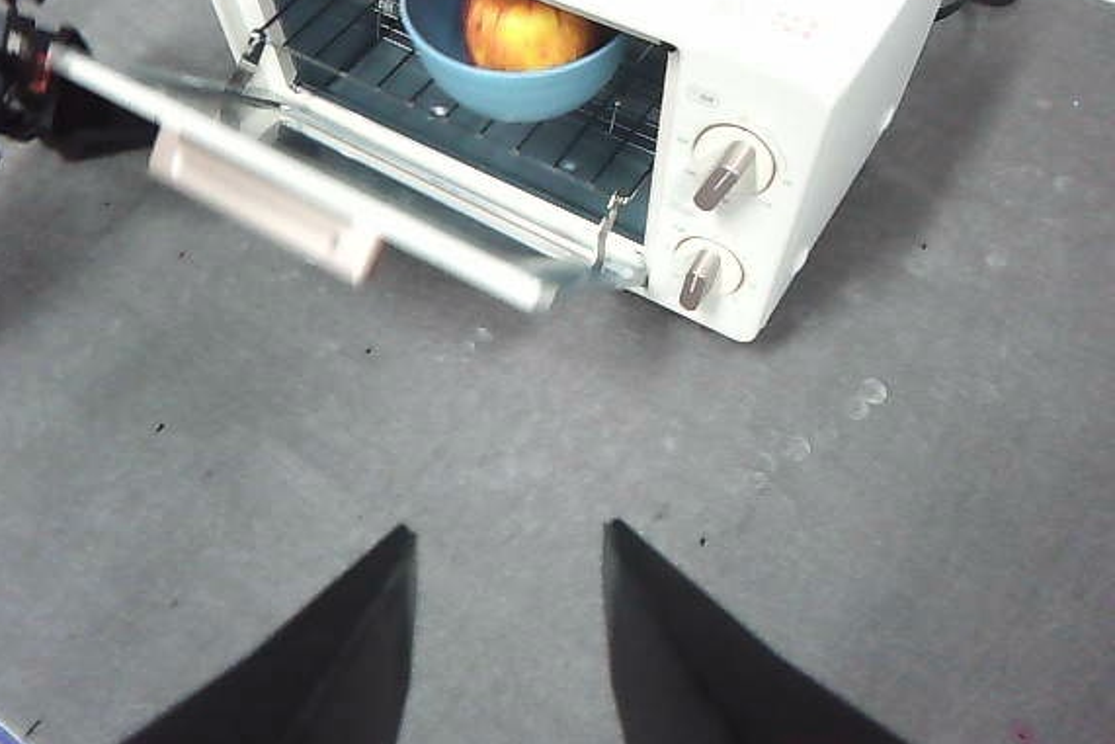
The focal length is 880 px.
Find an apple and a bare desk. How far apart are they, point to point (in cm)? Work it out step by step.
Apple: at (524, 24), depth ≈ 41.2 cm
Bare desk: at (510, 442), depth ≈ 47.9 cm
Gap across the image ≈ 20.3 cm
Depth gap = 47.9 - 41.2 = 6.7 cm
Straight-line distance = √(gap across the image² + depth gap²) = √(20.3² + 6.7²) = 21.4 cm
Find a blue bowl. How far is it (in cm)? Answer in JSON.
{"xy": [518, 92], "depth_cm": 42.1}
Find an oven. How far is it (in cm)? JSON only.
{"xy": [784, 51], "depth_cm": 33.6}
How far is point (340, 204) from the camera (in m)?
0.373
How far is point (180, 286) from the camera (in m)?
0.548
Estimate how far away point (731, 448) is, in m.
0.472
